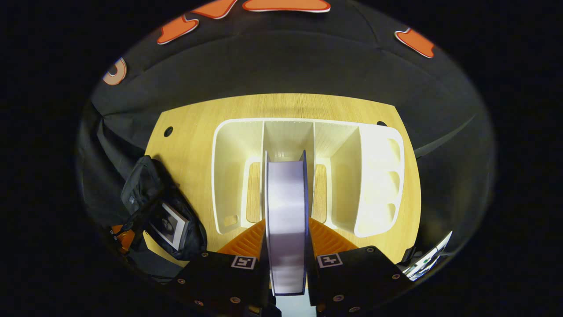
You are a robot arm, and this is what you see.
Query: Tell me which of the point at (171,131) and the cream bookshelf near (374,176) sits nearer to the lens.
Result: cream bookshelf near (374,176)
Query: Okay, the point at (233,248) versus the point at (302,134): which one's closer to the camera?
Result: point at (233,248)
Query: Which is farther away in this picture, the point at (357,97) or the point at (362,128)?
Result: point at (357,97)
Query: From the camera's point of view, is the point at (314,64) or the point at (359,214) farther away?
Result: point at (314,64)
